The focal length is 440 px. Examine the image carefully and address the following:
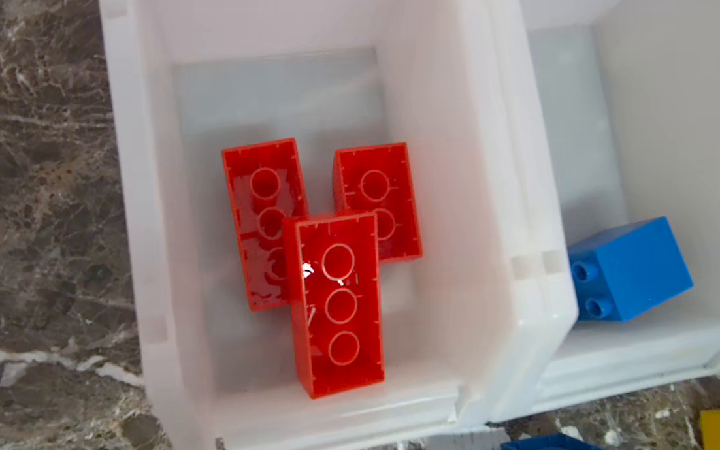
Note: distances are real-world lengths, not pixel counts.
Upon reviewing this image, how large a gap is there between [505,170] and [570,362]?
0.082 m

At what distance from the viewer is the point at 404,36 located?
0.638ft

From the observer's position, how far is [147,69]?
5.26 inches

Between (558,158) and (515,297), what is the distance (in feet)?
0.420

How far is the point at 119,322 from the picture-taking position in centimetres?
18.2

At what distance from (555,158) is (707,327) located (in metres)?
0.096

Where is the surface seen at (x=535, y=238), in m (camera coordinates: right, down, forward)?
(0.054, 0.005, 0.146)

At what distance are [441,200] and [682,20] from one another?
134 millimetres

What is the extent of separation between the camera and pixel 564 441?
0.214 meters

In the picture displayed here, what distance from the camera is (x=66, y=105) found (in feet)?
0.635

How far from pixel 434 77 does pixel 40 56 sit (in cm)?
17.6

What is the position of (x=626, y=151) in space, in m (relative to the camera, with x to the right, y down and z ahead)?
(0.134, -0.033, 0.250)

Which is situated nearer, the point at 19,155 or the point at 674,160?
the point at 19,155

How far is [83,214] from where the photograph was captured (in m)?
0.186

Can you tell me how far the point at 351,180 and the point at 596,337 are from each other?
0.123m

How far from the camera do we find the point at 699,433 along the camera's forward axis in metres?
0.241

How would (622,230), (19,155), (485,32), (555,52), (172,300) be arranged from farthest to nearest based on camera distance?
(555,52), (622,230), (19,155), (485,32), (172,300)

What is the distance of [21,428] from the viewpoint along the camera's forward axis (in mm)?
164

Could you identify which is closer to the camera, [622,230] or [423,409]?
[423,409]

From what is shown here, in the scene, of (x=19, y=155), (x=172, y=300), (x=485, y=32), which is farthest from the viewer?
(x=19, y=155)

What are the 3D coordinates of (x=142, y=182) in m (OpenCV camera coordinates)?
(-0.063, -0.011, 0.121)

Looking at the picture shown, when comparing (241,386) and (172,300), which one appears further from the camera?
(241,386)

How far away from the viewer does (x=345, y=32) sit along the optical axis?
0.696 ft
